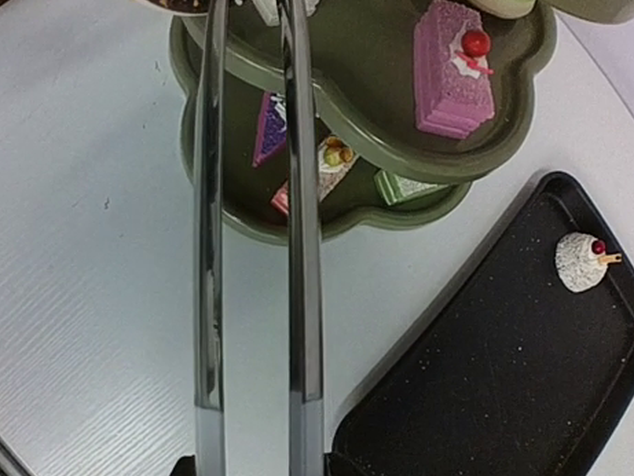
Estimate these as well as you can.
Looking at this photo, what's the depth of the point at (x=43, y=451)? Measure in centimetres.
27.4 centimetres

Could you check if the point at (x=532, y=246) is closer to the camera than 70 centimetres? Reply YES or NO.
YES

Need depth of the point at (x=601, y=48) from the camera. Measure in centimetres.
50.0 centimetres

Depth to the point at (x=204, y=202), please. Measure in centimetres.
8.2 centimetres

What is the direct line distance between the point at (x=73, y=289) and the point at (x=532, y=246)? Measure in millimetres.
391 millimetres

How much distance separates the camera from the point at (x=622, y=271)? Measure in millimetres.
428 millimetres

